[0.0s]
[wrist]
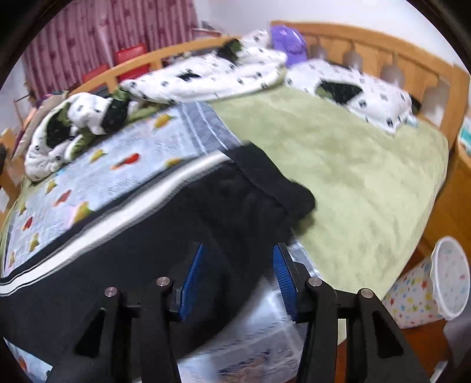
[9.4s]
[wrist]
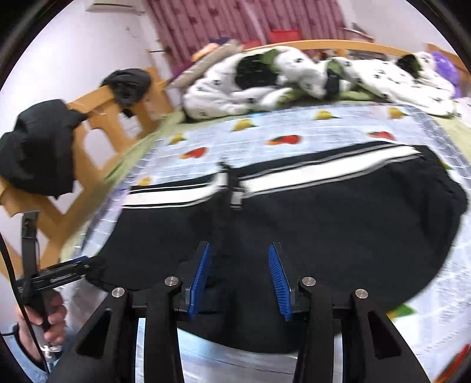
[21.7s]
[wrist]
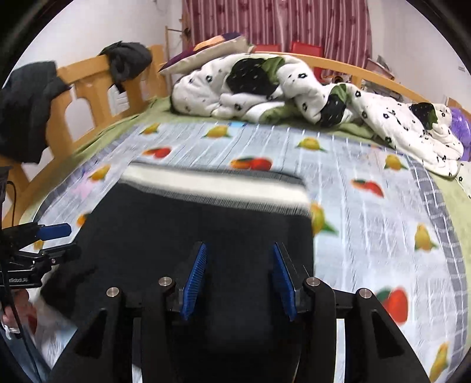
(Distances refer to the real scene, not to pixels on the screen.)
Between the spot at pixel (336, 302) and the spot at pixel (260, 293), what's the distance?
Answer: I get 3.3 inches.
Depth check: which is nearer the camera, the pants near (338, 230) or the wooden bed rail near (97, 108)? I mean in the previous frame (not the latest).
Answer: The pants sit closer.
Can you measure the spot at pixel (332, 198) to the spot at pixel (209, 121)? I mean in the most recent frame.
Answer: Looks like 18.2 inches.
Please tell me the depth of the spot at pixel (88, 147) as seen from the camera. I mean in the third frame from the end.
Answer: It's 18.7 inches away.
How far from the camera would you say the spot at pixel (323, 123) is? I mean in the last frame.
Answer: It's about 18.3 inches away.
